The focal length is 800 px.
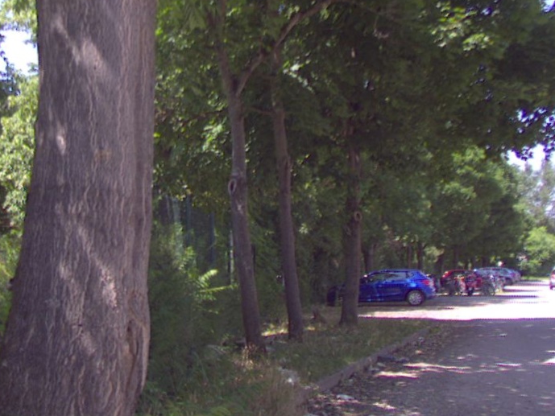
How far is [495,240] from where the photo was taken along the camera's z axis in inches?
3034

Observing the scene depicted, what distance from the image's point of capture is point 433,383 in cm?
1017

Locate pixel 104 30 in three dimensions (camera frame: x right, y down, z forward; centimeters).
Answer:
(-62, -63, 289)

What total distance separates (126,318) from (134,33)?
1006mm

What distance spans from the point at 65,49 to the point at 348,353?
9050 mm

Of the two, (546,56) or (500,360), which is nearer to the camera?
(500,360)

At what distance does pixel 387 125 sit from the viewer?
15.7 m

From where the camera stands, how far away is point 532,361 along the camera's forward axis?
41.7ft

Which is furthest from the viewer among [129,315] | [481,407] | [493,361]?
[493,361]

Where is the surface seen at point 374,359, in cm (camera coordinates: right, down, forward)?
(129, 209, 1196)

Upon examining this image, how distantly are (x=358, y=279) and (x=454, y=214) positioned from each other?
145ft

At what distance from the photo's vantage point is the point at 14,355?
508 cm

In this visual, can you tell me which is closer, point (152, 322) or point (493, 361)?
point (152, 322)

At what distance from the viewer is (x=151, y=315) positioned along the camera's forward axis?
2.94 meters

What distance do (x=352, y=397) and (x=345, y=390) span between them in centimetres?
65

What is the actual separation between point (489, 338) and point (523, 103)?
4.71 meters

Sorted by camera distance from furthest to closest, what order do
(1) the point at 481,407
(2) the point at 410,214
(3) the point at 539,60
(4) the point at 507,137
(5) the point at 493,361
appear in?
(2) the point at 410,214, (4) the point at 507,137, (3) the point at 539,60, (5) the point at 493,361, (1) the point at 481,407

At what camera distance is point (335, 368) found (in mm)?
10111

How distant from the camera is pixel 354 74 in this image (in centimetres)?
1313

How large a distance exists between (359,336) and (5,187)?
29.8ft

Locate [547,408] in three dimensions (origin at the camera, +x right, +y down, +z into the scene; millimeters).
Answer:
(2493, 1892, 8530)

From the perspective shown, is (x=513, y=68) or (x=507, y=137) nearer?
(x=513, y=68)

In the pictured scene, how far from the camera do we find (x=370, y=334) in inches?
601
